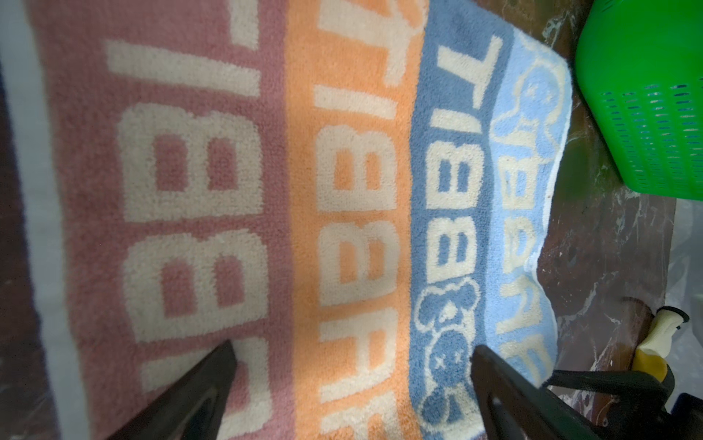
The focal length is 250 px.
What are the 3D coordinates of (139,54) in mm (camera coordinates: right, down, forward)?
(-67, -48, 78)

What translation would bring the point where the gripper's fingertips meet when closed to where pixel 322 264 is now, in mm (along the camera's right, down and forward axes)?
(-11, -32, 15)

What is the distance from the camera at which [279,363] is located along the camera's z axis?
0.10 m

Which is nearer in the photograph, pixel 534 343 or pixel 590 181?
pixel 534 343

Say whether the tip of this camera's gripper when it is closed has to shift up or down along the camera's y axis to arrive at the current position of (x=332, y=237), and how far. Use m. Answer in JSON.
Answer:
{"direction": "up", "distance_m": 0.043}

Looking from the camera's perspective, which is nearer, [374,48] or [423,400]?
[374,48]

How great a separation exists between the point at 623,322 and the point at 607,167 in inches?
7.57

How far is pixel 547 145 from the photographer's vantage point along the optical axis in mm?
175

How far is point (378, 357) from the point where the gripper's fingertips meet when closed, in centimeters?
3.8

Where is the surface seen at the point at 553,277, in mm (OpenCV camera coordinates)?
(179, 48, 218)

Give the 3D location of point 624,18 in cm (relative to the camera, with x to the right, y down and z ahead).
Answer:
(18.8, -12.9, 16.9)

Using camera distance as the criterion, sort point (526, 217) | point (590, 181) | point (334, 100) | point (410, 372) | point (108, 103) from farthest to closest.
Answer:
point (590, 181) → point (526, 217) → point (410, 372) → point (334, 100) → point (108, 103)

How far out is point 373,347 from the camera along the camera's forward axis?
0.405 ft

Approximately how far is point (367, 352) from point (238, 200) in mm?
89

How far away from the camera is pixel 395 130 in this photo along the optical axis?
11.7cm

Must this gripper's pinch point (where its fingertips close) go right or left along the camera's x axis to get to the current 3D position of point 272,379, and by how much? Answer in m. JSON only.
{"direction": "left", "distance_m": 0.032}

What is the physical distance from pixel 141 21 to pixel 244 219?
0.07m

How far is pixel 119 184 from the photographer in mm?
79

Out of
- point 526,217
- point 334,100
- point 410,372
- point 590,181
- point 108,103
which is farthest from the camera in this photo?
point 590,181

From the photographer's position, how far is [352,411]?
12.1cm

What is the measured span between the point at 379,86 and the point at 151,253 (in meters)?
0.11

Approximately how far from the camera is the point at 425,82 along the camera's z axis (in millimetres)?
119

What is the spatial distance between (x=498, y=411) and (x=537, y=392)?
1.8 centimetres

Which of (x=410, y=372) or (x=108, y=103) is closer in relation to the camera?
(x=108, y=103)

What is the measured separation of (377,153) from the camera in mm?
114

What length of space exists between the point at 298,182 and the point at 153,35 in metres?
0.06

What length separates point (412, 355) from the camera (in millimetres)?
135
